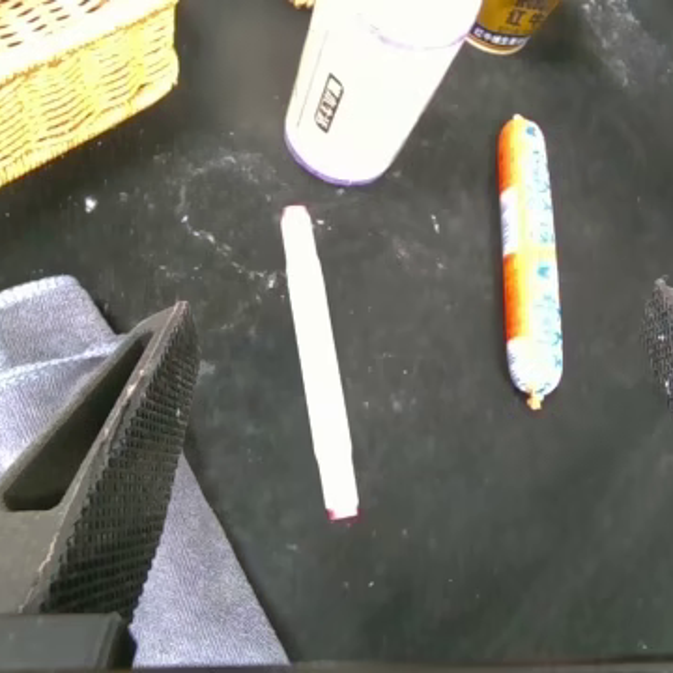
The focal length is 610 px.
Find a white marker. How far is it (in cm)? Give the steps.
Position in the image: (305, 281)
Edge pixels: (292, 206), (345, 517)
Size in pixels = √((345 - 292)² + (517 - 206)²) = 315 px
True size ≈ 15.6 cm
Depth = focal length × true size / size in pixels = 610 × 15.6 / 315 = 30.2 cm
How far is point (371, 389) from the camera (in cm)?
29.7
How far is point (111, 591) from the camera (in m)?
0.081
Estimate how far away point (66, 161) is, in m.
0.287
